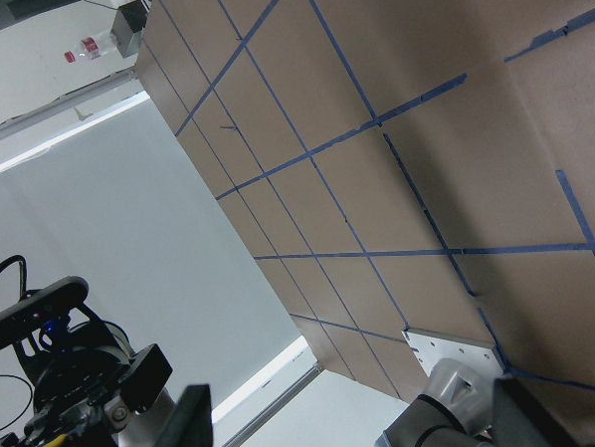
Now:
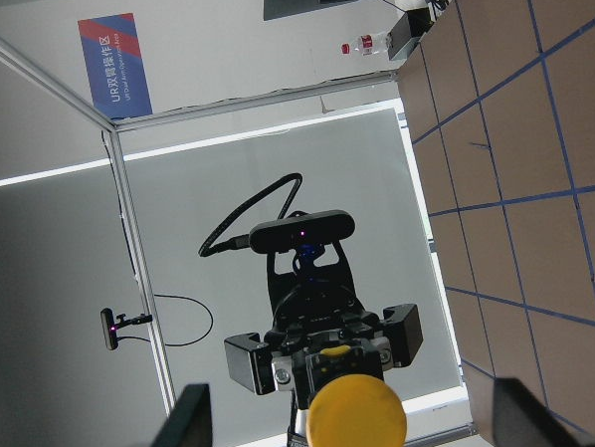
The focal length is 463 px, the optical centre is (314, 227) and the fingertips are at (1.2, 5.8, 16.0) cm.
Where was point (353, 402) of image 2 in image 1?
out of view
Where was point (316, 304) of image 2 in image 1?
[70, 375]
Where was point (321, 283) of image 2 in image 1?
[73, 352]
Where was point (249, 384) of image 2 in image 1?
out of view
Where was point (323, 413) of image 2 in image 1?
out of view
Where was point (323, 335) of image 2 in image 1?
[74, 410]
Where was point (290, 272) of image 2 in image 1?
[40, 351]
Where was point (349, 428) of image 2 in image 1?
out of view
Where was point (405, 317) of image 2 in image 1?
[139, 365]
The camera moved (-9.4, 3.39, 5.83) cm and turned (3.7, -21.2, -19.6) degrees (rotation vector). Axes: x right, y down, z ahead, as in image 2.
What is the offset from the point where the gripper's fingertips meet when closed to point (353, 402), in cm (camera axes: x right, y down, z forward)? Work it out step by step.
Match in image 1: out of view, so can't triangulate
Estimated depth: about 17.8 cm
Right of the camera = (x - centre x) * depth / focal length = (353 - 314) * 17.8 / 463 = 1.5 cm
Down from the camera = (y - centre y) * depth / focal length = (402 - 227) * 17.8 / 463 = 6.7 cm
From the fingertips = (right, down, depth) - fingertips = (1.5, 6.7, 17.8) - (1.2, 5.8, 16.0) = (0.3, 0.9, 1.8) cm
Between the fingers? no
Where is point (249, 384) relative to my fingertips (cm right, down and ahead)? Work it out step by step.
Match in image 1: out of view, so can't triangulate
Estimated depth: about 28.4 cm
Right of the camera = (x - centre x) * depth / focal length = (249 - 314) * 28.4 / 463 = -4.0 cm
Down from the camera = (y - centre y) * depth / focal length = (384 - 227) * 28.4 / 463 = 9.6 cm
From the fingertips = (right, down, depth) - fingertips = (-4.0, 9.6, 28.4) - (1.2, 5.8, 16.0) = (-5.2, 3.8, 12.4) cm
Between the fingers? no
